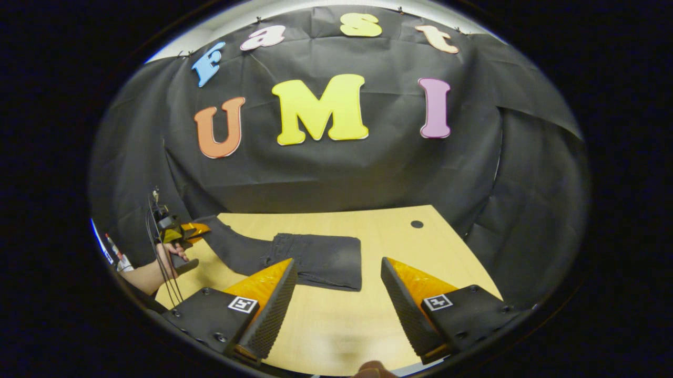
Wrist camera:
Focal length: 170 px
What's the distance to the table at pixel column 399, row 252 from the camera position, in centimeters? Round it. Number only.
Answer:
49
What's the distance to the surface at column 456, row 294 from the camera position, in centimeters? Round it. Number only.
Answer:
6
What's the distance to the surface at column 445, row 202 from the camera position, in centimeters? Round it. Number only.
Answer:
73
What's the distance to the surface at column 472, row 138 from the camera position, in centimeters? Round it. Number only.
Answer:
56
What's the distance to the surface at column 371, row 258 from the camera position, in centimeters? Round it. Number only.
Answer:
48
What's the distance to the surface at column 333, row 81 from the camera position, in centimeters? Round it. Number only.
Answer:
50
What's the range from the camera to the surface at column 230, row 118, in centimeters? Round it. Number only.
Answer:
55
